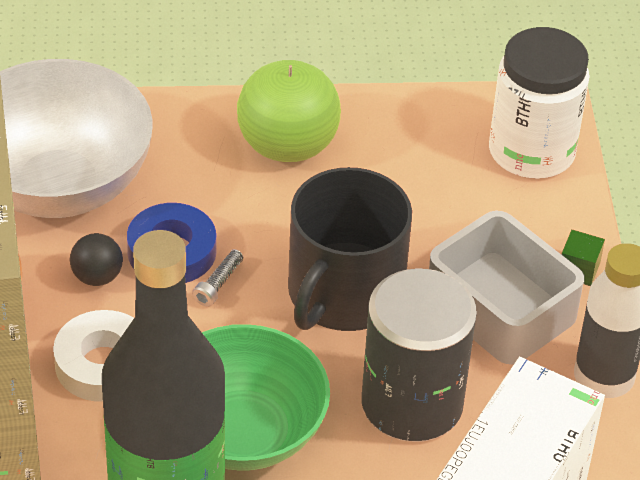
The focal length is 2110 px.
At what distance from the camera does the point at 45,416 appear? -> Approx. 4.9 ft.
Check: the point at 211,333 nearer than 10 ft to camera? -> Yes.
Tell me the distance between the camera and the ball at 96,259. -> Approx. 5.1 ft.
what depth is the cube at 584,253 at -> Approx. 5.2 ft.
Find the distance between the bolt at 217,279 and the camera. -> Approx. 5.2 ft.
